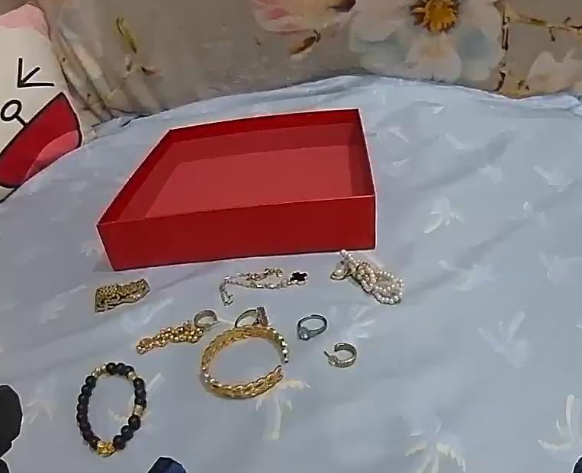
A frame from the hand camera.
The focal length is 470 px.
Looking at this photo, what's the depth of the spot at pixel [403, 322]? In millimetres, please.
around 313 mm
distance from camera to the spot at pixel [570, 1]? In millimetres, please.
around 531 mm
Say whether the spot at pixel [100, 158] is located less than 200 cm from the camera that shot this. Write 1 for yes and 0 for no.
1
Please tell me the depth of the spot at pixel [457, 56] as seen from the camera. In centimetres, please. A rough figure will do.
around 65 cm
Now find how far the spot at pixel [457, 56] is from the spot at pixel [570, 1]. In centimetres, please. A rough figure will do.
around 20 cm
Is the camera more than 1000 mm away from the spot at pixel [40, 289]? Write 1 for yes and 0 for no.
0
